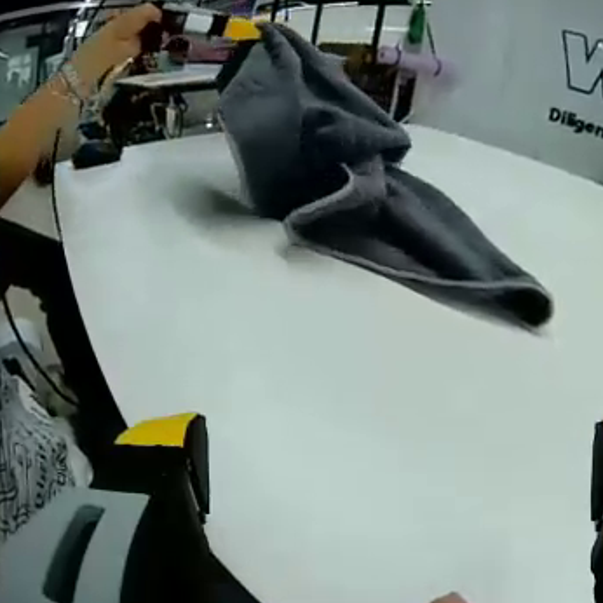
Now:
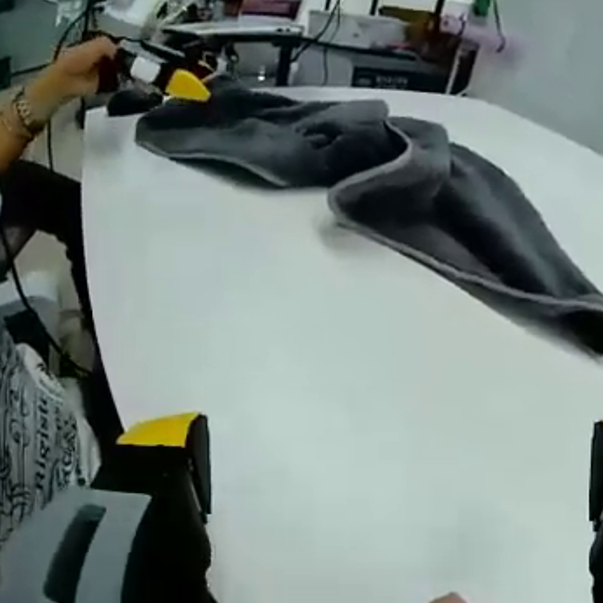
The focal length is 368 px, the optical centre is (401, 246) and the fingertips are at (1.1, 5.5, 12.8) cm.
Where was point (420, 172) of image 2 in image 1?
[361, 197]
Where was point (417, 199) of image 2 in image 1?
[361, 218]
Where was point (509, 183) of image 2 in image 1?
[441, 197]
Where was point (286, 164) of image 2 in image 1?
[248, 195]
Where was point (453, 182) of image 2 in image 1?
[390, 200]
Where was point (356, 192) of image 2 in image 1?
[309, 218]
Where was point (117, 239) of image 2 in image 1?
[101, 270]
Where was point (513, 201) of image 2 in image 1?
[443, 209]
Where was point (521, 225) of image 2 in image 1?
[452, 227]
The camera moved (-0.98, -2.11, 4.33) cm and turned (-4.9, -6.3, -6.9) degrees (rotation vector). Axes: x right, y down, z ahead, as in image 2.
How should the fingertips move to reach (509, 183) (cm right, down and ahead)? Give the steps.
Match in image 1: (441, 197)
Lens distortion: too large to triangulate
Depth by eye ≈ 33.2 cm
Right of the camera ≈ 10.2 cm
Down from the camera ≈ -5.9 cm
Offset = (right, down, depth) - fingertips = (10.2, -5.9, 33.2) - (1.1, 5.5, 12.8) = (9.1, -11.4, 20.4) cm
Is that point where the fingertips would close? no
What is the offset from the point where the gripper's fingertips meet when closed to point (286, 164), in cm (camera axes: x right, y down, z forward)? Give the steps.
Match in image 1: (248, 195)
Lens distortion: too large to triangulate
Depth by eye ≈ 30.9 cm
Right of the camera ≈ -10.2 cm
Down from the camera ≈ -7.3 cm
Offset = (right, down, depth) - fingertips = (-10.2, -7.3, 30.9) - (1.1, 5.5, 12.8) = (-11.3, -12.8, 18.1) cm
Is that point where the fingertips would close? no
